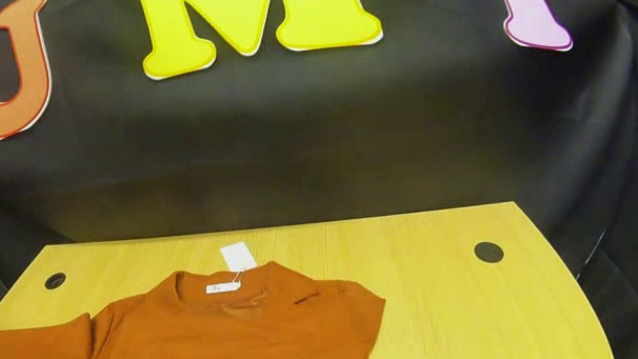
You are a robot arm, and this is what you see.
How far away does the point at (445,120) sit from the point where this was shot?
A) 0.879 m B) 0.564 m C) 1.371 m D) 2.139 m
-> B
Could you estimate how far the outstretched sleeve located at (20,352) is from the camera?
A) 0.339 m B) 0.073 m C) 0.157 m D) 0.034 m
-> A
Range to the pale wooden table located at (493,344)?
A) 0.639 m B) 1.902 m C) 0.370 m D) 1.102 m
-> C
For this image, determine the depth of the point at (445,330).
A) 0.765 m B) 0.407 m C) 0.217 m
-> B
